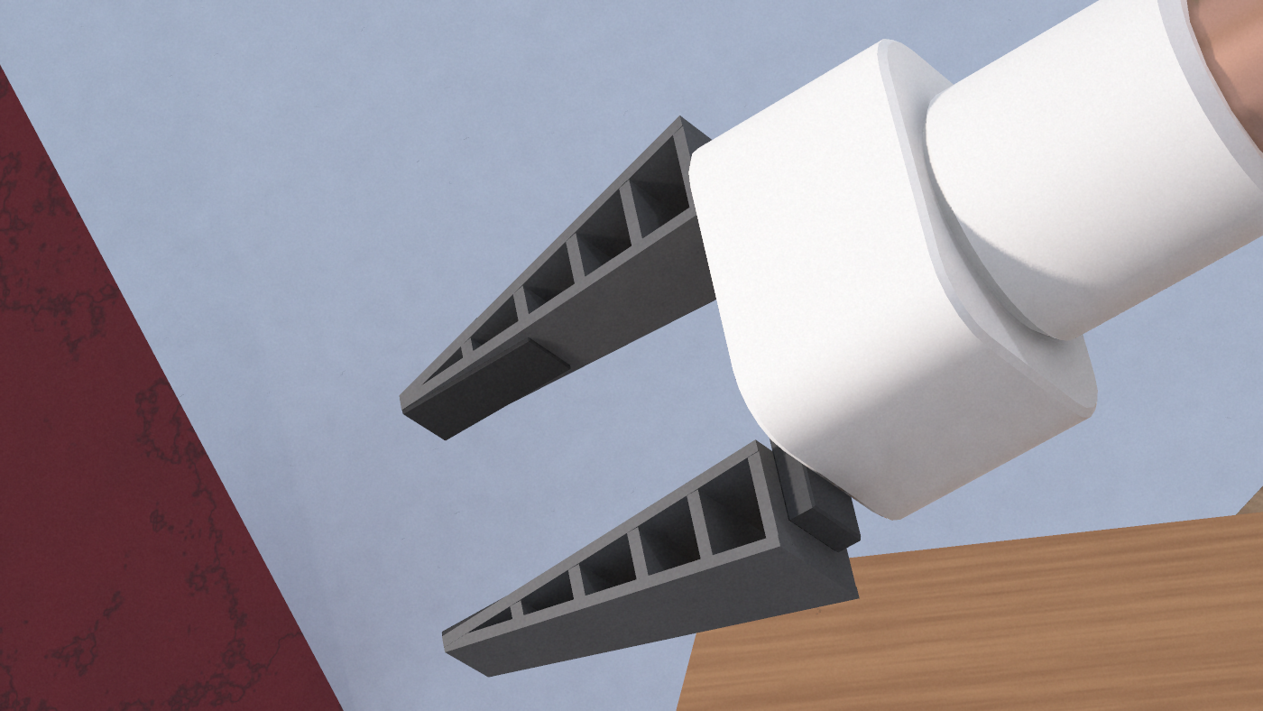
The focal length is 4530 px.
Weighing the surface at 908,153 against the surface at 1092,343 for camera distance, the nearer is the surface at 908,153.
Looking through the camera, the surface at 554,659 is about 861 mm away.
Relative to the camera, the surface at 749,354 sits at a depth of 816 mm.
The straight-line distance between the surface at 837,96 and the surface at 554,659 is 122 mm.
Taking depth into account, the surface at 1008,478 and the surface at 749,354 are 1891 mm apart.
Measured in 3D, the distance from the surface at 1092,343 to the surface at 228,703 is 574 mm.
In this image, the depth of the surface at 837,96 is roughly 828 mm.
